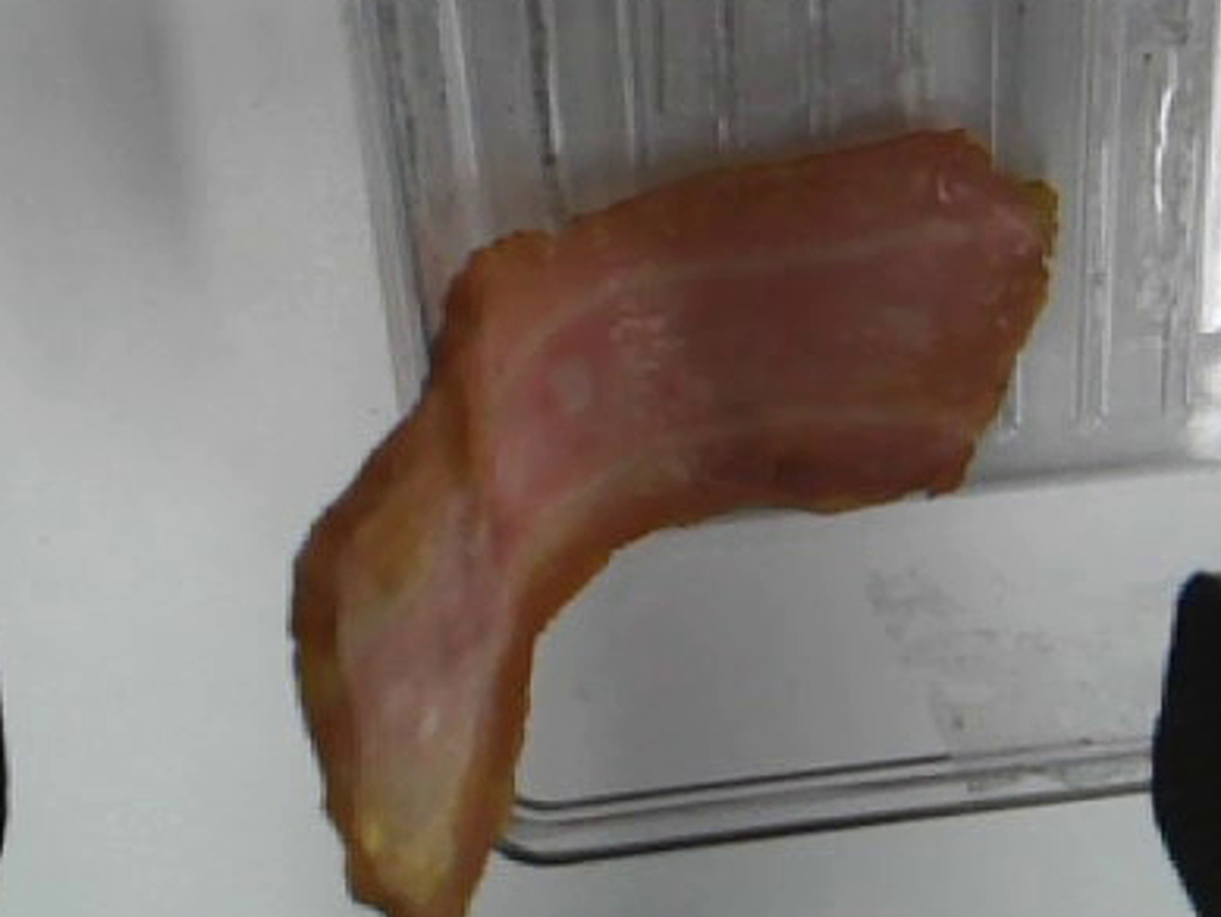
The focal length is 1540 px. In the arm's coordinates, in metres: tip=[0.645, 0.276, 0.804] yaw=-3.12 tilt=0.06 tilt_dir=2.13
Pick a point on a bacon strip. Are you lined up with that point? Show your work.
Bacon strip: at (648, 419)
Where the gripper would land: (553, 357)
Gap right in the picture ≈ 0.012 m
Gap up in the picture ≈ -0.012 m
Picture right, in the arm's axes = (cos(yaw), sin(yaw)) = (cos(-3.12), sin(-3.12)) = (-1.000, -0.022)
Picture up, in the arm's axes = (-sin(yaw), cos(yaw)) = (0.022, -1.000)
Move = gap right × picture right + gap up × picture up = 0.012 × (-1.000, -0.022) + (-0.012) × (0.022, -1.000) = (-0.012, 0.012) m
New position = tip + move = (0.645, 0.276) + (-0.012, 0.012) = (0.633, 0.288) m
Length of the move = √((-0.012)² + 0.012²) = 0.017 m
Lined up (within 0.02 m)? 0.017 < 0.02, so yes
